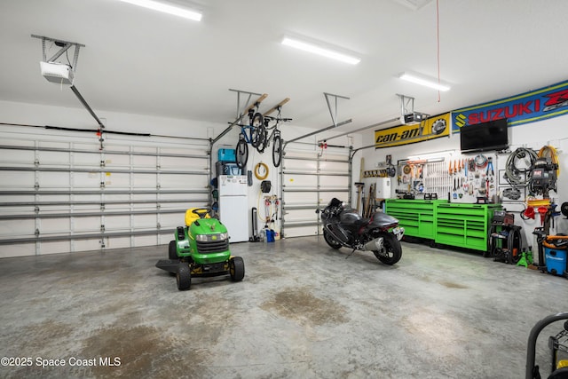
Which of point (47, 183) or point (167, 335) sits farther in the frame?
point (47, 183)

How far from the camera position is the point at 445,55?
3717 mm

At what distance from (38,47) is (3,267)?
3.90 m

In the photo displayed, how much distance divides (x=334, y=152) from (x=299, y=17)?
19.1 feet

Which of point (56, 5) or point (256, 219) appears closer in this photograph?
point (56, 5)

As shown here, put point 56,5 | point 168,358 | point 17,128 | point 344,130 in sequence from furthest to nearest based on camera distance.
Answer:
point 344,130 > point 17,128 > point 56,5 > point 168,358

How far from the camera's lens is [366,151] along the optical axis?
8766mm

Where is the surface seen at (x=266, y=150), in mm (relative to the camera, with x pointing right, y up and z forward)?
(-483, 1089, 7453)

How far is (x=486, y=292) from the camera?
346 centimetres

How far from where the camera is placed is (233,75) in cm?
438

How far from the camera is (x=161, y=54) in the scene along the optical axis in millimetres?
3668

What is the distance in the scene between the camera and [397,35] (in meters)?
3.21

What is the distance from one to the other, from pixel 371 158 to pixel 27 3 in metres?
8.02

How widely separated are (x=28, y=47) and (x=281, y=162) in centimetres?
543

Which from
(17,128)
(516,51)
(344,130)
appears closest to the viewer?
(516,51)

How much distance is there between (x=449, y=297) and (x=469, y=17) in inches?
127

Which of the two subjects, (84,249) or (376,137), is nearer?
(84,249)

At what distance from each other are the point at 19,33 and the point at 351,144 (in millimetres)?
7785

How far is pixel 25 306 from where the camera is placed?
3.08 m

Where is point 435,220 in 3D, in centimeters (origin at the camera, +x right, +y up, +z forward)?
(352, -72, 621)

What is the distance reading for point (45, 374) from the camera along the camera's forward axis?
1936mm

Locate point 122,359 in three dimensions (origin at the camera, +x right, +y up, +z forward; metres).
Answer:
(-1.27, -1.33, 2.10)

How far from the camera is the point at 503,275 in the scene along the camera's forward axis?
4.16 metres
